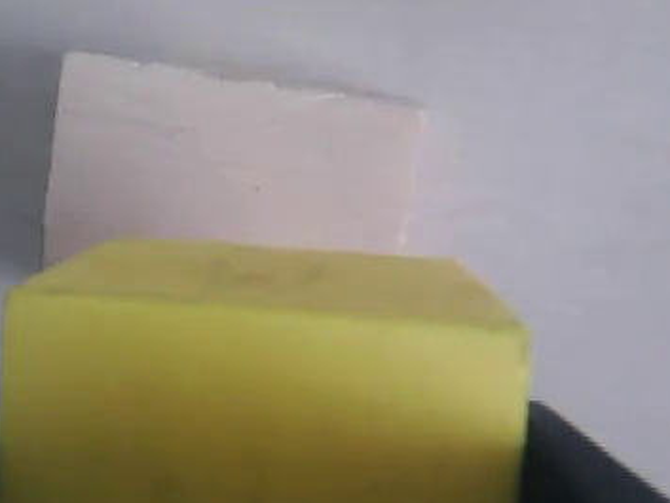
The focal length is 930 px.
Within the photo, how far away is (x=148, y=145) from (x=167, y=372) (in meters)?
0.116

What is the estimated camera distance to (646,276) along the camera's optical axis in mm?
277

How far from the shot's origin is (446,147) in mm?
276

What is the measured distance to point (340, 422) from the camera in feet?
0.322

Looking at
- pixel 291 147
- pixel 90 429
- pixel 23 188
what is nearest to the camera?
pixel 90 429

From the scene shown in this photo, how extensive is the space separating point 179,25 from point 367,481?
208 millimetres

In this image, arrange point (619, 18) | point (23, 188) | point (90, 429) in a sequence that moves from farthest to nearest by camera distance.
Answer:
point (23, 188), point (619, 18), point (90, 429)

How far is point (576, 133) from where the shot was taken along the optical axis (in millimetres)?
272

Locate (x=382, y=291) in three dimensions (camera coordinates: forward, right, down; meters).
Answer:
(0.118, 0.006, 0.005)

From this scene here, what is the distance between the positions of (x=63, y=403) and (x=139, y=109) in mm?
118

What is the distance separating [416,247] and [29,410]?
0.637ft

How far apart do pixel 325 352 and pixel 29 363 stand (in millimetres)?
31

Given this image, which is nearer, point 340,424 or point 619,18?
point 340,424

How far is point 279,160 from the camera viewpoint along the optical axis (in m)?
0.201

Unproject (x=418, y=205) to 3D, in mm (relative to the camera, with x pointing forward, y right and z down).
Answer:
(280, 24, -14)

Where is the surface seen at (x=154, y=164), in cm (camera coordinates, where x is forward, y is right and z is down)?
(20.5, -4.0, -1.9)

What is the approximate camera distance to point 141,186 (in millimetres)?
206

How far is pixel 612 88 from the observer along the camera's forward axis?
0.270m

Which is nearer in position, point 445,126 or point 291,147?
point 291,147

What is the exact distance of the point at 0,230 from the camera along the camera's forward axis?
0.968ft

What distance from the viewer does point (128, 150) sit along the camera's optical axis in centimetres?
20.5

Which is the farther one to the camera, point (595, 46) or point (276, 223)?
point (595, 46)

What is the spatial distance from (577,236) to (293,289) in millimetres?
182
